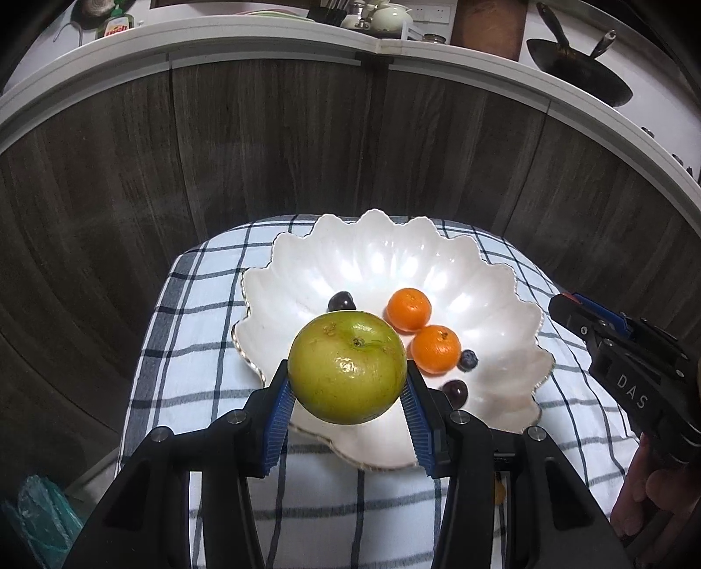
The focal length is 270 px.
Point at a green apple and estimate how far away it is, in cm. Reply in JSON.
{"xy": [346, 362], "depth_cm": 8.8}
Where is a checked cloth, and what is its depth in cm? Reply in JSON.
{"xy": [322, 512], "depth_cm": 15.2}
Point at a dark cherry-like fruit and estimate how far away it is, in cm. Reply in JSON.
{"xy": [456, 390], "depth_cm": 20.3}
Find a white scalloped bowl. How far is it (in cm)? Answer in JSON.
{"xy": [371, 258], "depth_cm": 31.5}
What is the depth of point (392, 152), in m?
0.553
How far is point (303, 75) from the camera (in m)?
0.350
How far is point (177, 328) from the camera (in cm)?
24.5
